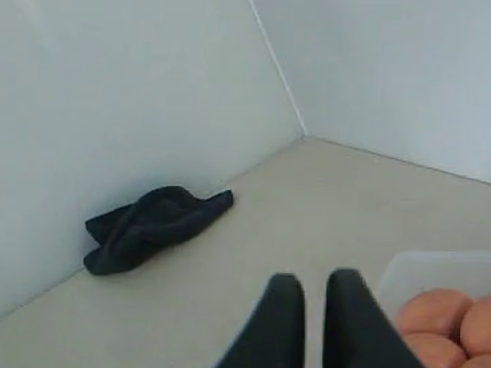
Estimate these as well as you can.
### If the goal is to get the dark crumpled cloth at (149, 225) nearer the photo's vertical midline, should I tap its right or left side?
Left.

### Between the dark crumpled cloth at (149, 225) and the image centre, which has the larger pixel x-coordinate, the object or the centre?
The centre.

